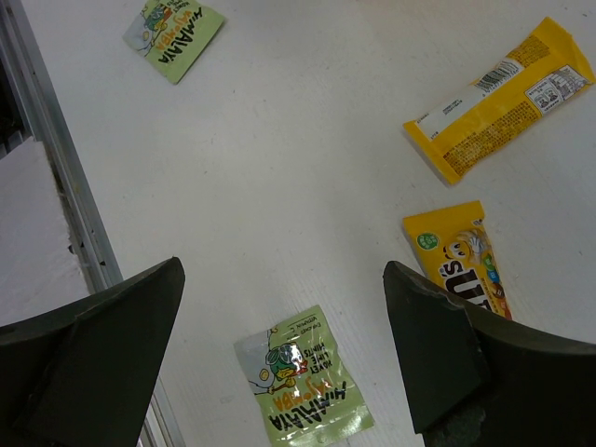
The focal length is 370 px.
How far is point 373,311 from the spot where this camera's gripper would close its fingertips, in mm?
179

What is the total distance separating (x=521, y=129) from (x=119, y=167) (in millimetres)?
394

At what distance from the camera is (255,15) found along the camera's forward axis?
0.384 meters

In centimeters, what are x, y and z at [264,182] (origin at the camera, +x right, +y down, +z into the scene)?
(-3.3, -4.5, 35.2)

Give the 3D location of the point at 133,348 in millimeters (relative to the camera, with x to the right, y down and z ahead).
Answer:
(-48, 35, 106)

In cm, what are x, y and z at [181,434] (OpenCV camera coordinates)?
(-11.0, 19.3, 33.9)

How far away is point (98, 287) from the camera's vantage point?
1.293 ft

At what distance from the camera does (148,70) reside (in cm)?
41.5

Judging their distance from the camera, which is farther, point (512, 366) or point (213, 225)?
point (213, 225)

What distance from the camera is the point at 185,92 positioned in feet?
1.296

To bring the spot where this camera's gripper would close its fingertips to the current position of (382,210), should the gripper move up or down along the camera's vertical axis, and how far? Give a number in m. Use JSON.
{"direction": "up", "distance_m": 0.032}

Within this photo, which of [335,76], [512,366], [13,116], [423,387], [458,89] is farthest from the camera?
[13,116]

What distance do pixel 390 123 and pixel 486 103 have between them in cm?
7.7

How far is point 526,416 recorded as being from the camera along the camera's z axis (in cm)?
6.1

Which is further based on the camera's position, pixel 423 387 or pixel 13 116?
pixel 13 116

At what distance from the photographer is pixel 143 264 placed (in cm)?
37.8

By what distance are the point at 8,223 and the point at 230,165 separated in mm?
301

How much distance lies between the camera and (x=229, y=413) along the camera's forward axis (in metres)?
0.328

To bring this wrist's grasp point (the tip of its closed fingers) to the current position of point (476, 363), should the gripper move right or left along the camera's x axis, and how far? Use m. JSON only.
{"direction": "right", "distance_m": 0.043}

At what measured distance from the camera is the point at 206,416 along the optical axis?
334mm

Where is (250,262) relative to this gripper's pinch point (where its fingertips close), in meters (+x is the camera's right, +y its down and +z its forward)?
(-0.039, 0.015, 0.195)

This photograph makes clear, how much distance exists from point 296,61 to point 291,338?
26.6 cm

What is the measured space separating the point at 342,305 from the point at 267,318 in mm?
69

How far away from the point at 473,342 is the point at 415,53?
1.049ft

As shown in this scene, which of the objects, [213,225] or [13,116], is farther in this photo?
[13,116]

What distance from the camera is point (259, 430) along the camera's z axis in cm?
31.8

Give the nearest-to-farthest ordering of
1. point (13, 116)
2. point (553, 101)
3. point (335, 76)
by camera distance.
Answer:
point (553, 101), point (335, 76), point (13, 116)
